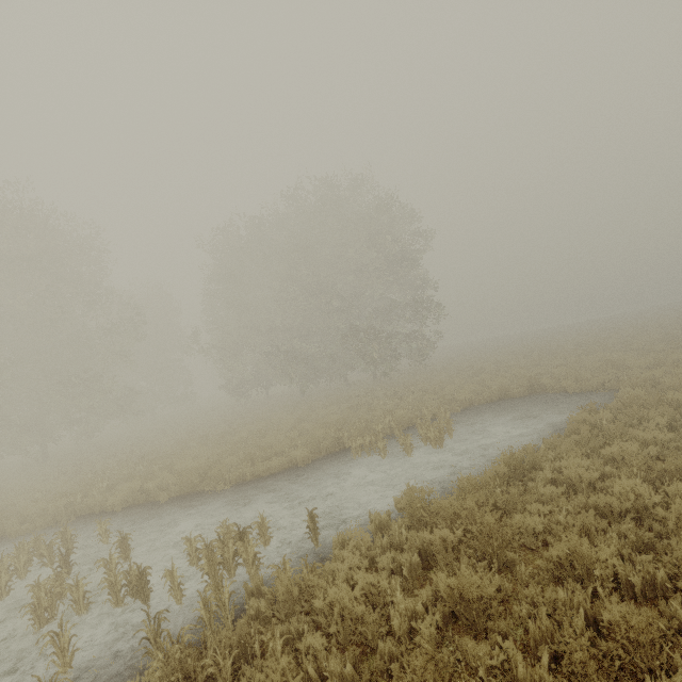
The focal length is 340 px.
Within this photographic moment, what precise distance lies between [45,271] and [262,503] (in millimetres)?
21447

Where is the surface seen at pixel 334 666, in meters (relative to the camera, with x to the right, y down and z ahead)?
(-0.08, 3.57, 3.74)

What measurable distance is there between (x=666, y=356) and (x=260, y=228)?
26.1 metres

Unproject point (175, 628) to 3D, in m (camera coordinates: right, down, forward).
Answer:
(-2.68, 4.64, 5.51)

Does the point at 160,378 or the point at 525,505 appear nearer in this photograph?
the point at 525,505

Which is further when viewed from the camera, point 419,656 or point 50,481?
point 50,481

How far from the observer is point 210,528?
8984mm

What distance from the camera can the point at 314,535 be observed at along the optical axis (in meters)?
6.88

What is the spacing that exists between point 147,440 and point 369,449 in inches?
716

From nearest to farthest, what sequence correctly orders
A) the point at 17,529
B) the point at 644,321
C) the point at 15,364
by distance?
the point at 17,529, the point at 15,364, the point at 644,321

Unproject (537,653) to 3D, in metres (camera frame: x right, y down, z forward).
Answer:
(2.01, 3.19, 3.48)

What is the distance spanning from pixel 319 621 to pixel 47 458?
2744 centimetres

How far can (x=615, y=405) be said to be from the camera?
33.8 feet

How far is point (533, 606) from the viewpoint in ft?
14.2

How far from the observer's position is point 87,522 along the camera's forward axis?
11.2 meters

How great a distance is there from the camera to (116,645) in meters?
5.45

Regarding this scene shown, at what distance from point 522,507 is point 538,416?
7.14 meters

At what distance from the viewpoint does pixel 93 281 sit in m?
24.5

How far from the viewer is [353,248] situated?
2702cm

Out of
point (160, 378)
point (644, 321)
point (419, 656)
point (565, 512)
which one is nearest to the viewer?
point (419, 656)

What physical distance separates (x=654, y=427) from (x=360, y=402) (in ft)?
43.3

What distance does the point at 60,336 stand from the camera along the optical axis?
22.4 meters

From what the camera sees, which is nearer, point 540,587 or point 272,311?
point 540,587
